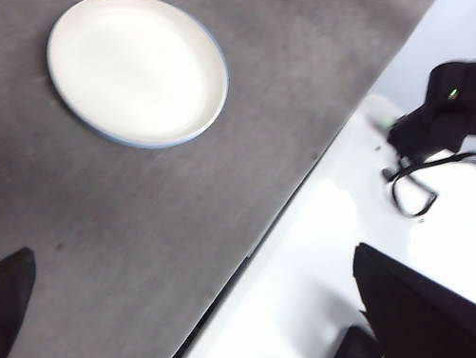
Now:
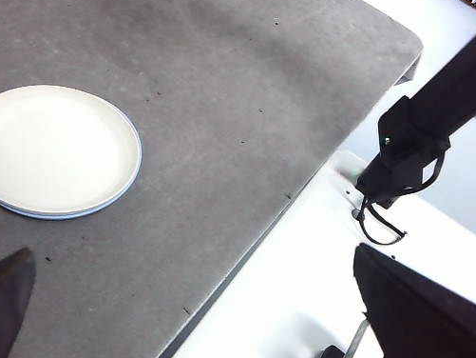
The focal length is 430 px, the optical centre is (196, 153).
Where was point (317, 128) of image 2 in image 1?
[347, 67]
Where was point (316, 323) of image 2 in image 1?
[340, 297]
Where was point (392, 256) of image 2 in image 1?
[419, 219]
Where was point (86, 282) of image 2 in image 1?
[105, 270]
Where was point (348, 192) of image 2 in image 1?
[378, 148]
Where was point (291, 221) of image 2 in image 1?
[316, 185]
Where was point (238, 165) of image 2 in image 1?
[260, 120]
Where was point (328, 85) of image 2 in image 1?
[361, 9]
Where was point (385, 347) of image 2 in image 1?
on the gripper
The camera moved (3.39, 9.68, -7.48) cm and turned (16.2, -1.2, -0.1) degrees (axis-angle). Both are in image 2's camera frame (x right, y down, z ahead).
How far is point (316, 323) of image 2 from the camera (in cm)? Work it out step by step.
Match in image 1: (340, 297)
Lens distortion: small
With the camera's turn undone = (340, 297) rotated by (-16.2, 1.2, 0.1) degrees = (373, 453)
Shift in y = 453 − 323 = 130 px
Pixels from centre = 453 − 153 = 300 px
Depth = (focal length × move down − pixels from centre × move ahead) / shift = (430 × 9.68 − 300 × (-7.48)) / 130 = (4162.4 − (-2244)) / 130 = 6406.4 / 130 = 49.3 cm
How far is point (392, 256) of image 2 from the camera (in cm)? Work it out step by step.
Match in image 1: (419, 219)
Lens distortion: small
With the camera's turn undone = (419, 219) rotated by (-16.2, 1.2, 0.1) degrees = (451, 355)
Shift in y = 355 − 256 = 99 px
Pixels from centre = 355 − 153 = 202 px
Depth = (focal length × move down − pixels from centre × move ahead) / shift = (430 × 9.68 − 202 × (-7.48)) / 99 = (4162.4 − (-1510.96)) / 99 = 5673.36 / 99 = 57.3 cm
